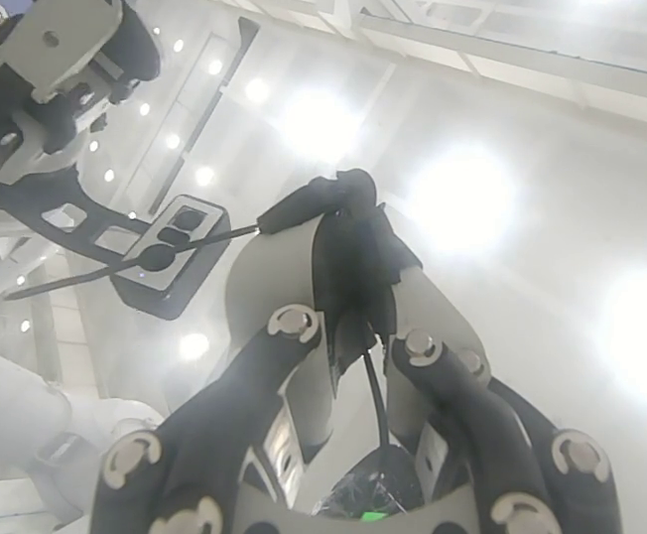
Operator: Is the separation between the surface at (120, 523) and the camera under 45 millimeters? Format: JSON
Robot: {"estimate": false}
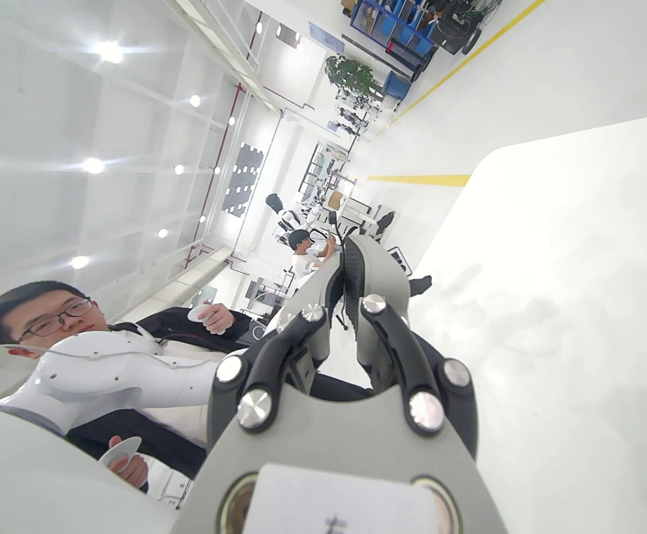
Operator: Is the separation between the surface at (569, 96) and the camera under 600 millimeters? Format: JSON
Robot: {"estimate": false}
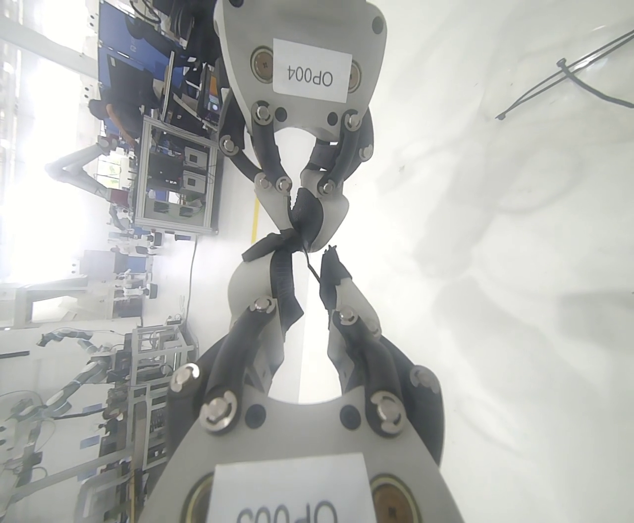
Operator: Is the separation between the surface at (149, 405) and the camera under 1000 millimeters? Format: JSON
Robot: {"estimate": false}
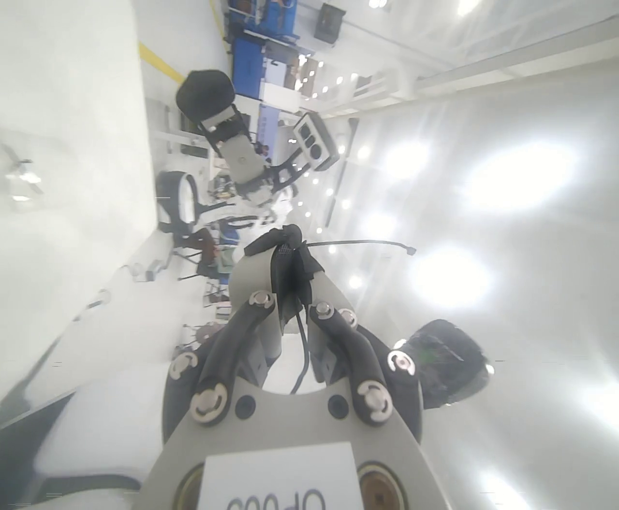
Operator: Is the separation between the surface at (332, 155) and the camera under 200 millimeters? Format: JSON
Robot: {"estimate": false}
